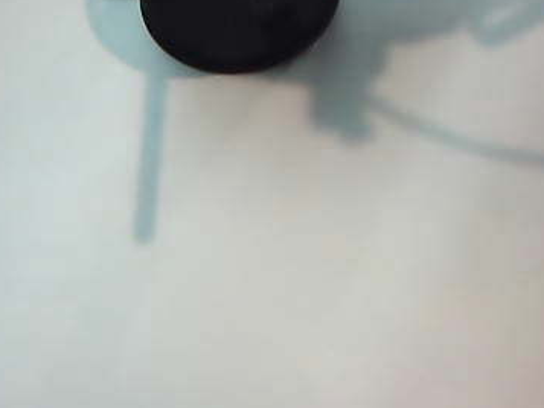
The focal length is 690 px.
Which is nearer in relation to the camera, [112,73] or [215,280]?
[215,280]

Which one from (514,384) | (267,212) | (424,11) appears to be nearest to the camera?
(514,384)

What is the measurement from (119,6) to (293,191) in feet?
0.374

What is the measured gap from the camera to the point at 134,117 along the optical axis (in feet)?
0.893

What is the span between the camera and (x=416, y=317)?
0.238 meters

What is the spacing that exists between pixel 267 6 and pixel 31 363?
0.155 meters

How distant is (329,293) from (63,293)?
96mm

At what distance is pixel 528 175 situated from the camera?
0.253 m

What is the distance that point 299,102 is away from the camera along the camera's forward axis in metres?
0.269

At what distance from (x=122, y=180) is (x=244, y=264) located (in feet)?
0.192

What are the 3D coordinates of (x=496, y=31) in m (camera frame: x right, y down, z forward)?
(0.086, -0.067, 0.274)

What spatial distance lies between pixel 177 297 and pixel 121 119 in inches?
3.04

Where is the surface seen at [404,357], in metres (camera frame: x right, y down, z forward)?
(0.043, 0.050, 0.234)

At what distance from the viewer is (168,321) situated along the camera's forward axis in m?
0.243

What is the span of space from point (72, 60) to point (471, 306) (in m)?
0.183

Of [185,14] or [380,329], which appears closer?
[380,329]

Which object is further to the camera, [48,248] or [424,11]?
[424,11]

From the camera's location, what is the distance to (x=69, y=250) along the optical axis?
0.834 feet

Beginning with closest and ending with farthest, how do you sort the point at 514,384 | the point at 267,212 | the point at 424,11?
the point at 514,384
the point at 267,212
the point at 424,11

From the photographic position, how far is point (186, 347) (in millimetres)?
239

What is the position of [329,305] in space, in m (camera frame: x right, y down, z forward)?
(0.020, 0.035, 0.241)

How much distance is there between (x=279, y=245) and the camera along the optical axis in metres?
0.250

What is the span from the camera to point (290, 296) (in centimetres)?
24.3
